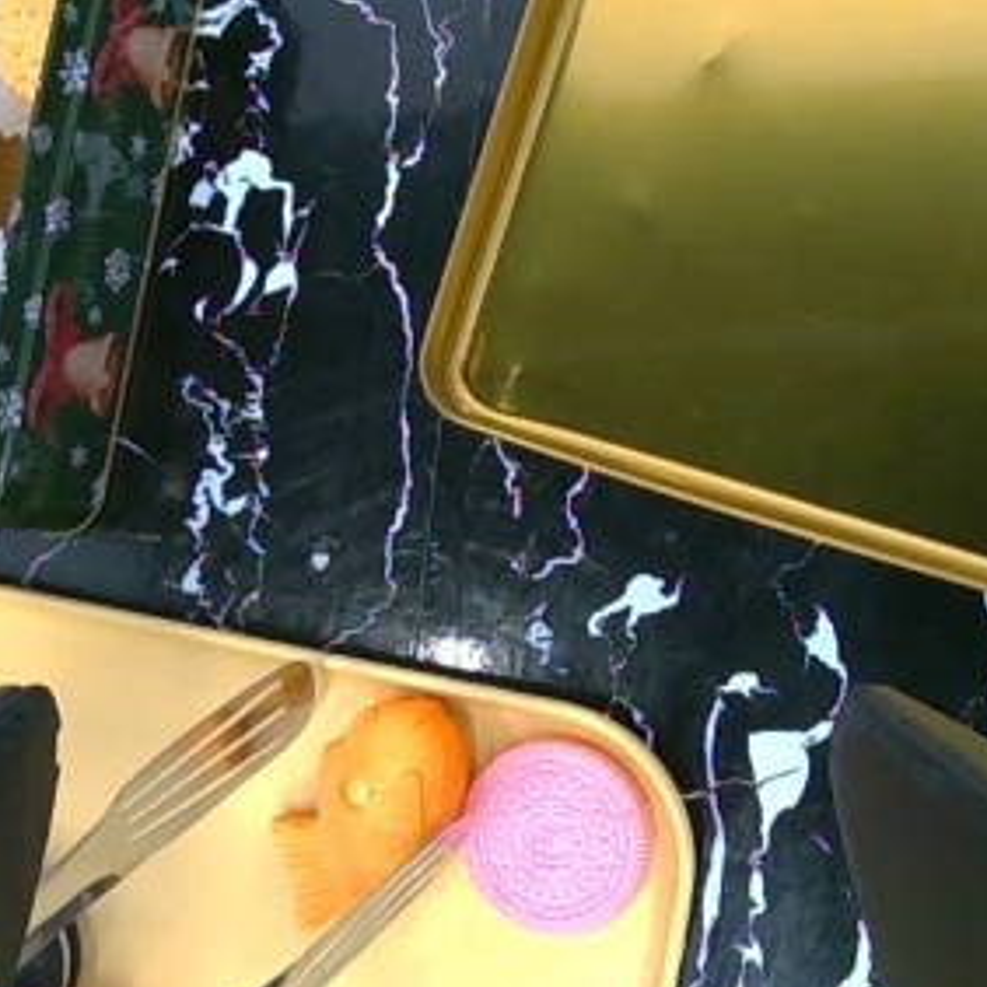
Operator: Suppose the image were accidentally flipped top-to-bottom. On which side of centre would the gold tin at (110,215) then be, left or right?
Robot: left
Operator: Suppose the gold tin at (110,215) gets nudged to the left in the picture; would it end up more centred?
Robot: no
